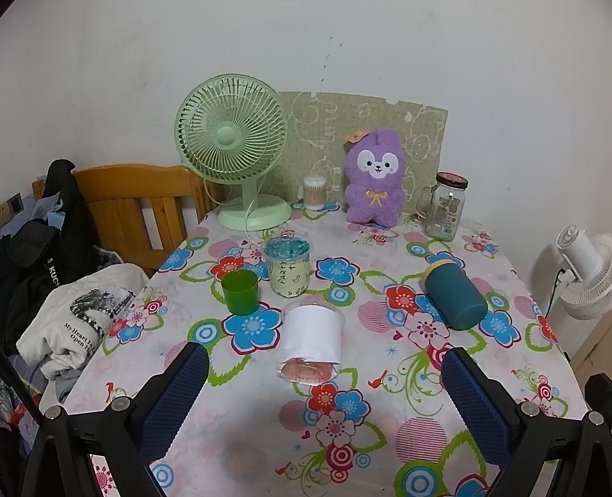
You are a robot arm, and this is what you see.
### Of point (280, 214) and point (190, 225), which is a longer way from the camera?
A. point (190, 225)
B. point (280, 214)
A.

### Of point (393, 72) and point (313, 434), which is a longer way from the camera?
A. point (313, 434)
B. point (393, 72)
B.

### Of point (178, 438) and point (355, 63), which is a longer way from the camera?
A. point (355, 63)
B. point (178, 438)
A.

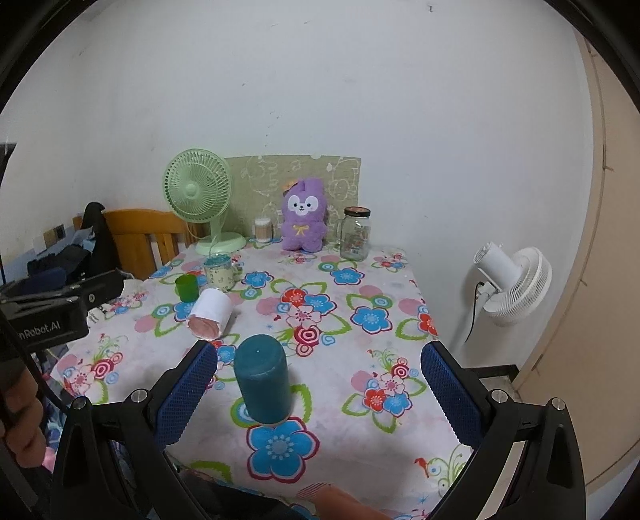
### Of point (125, 185) and point (317, 119), which is a longer way from the camera?
A. point (125, 185)
B. point (317, 119)
A.

